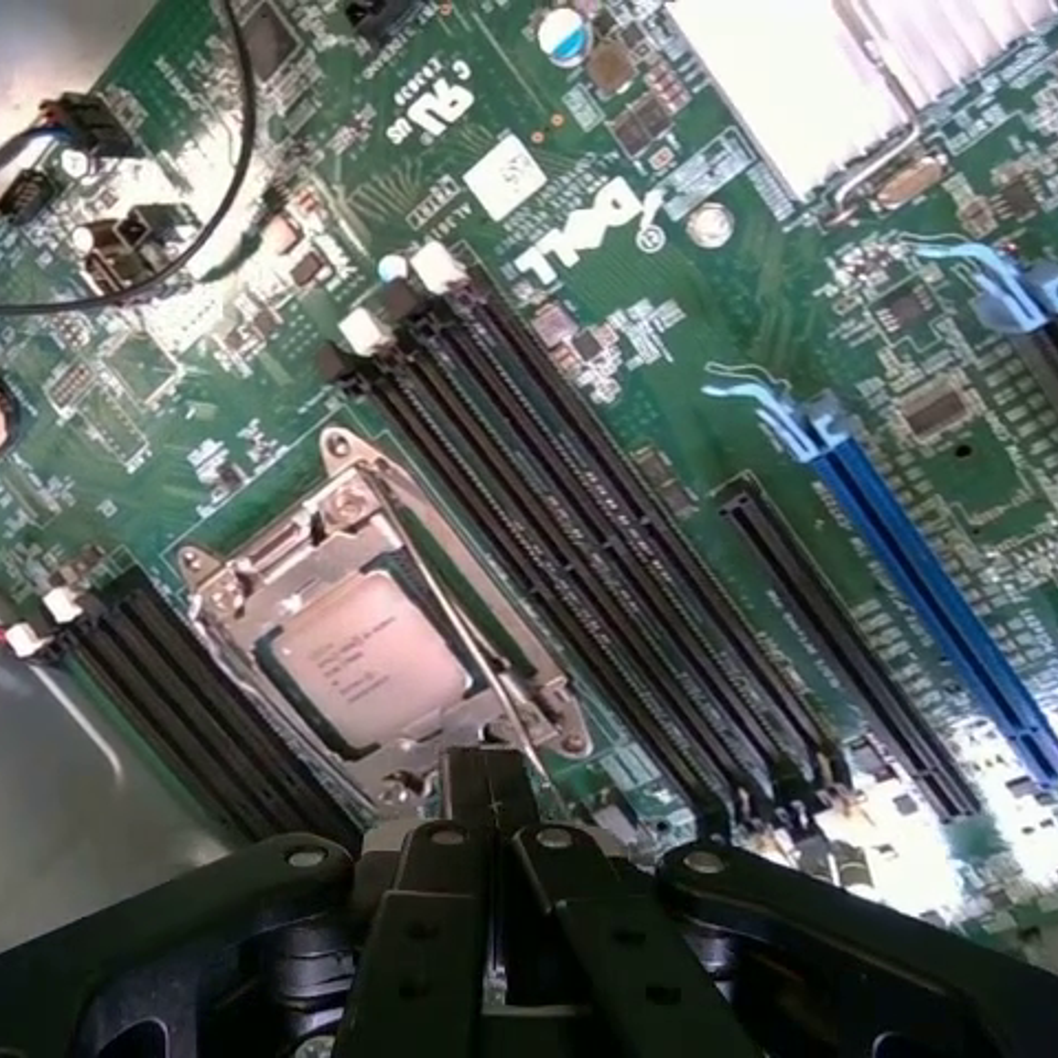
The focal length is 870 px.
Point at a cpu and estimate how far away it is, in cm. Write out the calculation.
Position in the image: (366, 653)
Opposite edges: (319, 598), (419, 724)
Size in the image = sqrt((419 - 319)^2 + (724 - 598)^2) = 161 px
Actual size ≈ 4.2 cm
Distance = focal length * actual size / size in the image = 870 * 4.2 / 161 = 22.7 cm
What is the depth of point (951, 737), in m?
0.193
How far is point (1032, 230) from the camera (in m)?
0.155
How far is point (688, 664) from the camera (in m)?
0.200
